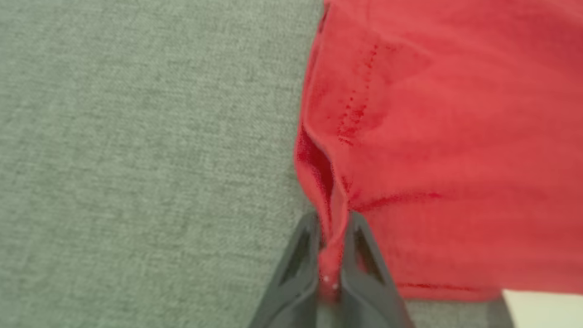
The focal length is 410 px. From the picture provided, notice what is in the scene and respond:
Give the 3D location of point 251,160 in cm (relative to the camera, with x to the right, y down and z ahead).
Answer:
(-1.1, -0.1, 11.6)

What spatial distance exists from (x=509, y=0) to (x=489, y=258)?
4.61 inches

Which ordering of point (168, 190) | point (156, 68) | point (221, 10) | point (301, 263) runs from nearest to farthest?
point (301, 263) → point (168, 190) → point (156, 68) → point (221, 10)

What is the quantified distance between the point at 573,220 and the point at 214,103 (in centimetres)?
11.1

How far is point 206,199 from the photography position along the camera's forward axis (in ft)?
0.352

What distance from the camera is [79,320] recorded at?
0.088 meters

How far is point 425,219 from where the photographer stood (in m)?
0.107

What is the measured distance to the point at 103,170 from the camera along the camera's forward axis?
0.111m

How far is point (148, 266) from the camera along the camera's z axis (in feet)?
0.314

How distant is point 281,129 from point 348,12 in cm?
6.4

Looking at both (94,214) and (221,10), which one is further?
(221,10)

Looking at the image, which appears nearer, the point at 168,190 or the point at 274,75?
the point at 168,190

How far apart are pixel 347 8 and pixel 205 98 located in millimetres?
70

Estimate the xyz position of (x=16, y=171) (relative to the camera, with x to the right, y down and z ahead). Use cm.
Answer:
(-7.2, 0.2, 11.0)

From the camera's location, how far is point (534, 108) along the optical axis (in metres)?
0.132

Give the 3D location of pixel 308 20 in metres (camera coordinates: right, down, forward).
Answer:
(0.007, -0.055, 0.161)

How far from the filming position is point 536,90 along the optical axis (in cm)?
13.7

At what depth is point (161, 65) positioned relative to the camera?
13.7cm

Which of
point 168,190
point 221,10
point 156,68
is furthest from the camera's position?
point 221,10

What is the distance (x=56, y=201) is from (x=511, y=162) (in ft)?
0.416

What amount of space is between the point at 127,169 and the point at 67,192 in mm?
16

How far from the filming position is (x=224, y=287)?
0.093 meters
